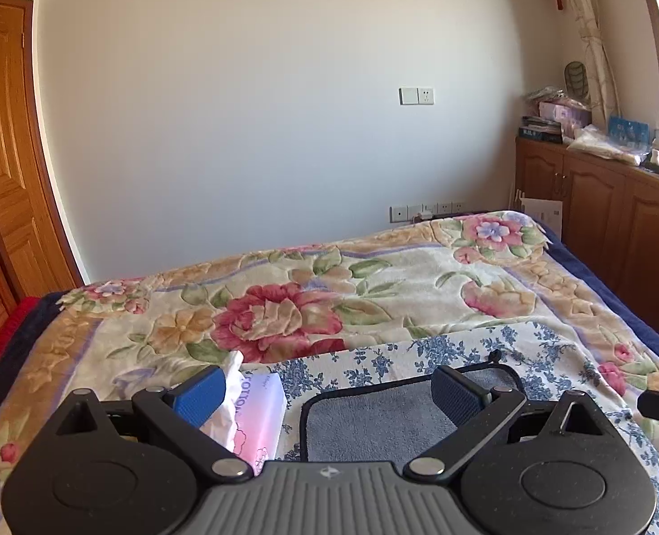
Input: For this image, is the camera closer to the tissue box seen at (x=260, y=412) or not, when compared with pixel (x=479, y=75)?
(A) Yes (B) No
Output: (A) Yes
Input: I'd like the distance from the camera to the bed seen at (x=417, y=268).
(A) 109 cm (B) 75 cm
Output: (B) 75 cm
Input: Could you estimate how far pixel (x=270, y=151) is from the camera?
(A) 146 cm (B) 214 cm (C) 100 cm (D) 68 cm
Output: (A) 146 cm
Input: Tell me the distance between the camera and pixel (x=425, y=46).
(A) 78 cm (B) 130 cm (C) 216 cm
Output: (B) 130 cm
Input: What is the true 3D distance from pixel (x=479, y=75) to the tissue box seen at (x=260, y=412)?
(A) 38 cm (B) 81 cm (C) 175 cm
Output: (C) 175 cm
Input: Which of these is closer to the viewer: pixel (x=347, y=16) or pixel (x=566, y=503)?
(A) pixel (x=347, y=16) (B) pixel (x=566, y=503)
Output: (B) pixel (x=566, y=503)
Input: How far is the bed seen at (x=417, y=268) away from pixel (x=425, y=46)?
(A) 123 cm (B) 74 cm
Output: (A) 123 cm
